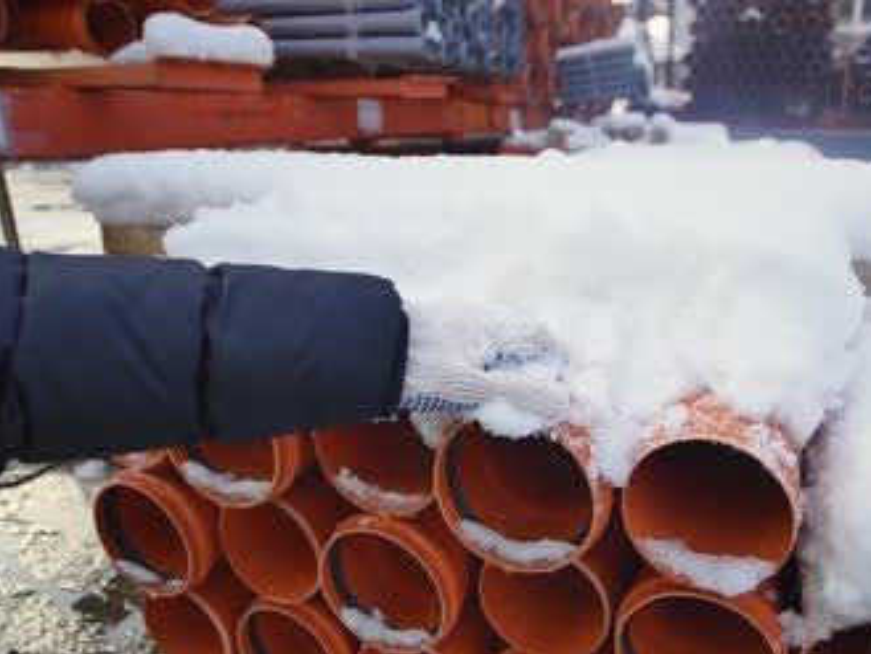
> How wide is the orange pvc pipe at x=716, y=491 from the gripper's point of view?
12.2 centimeters
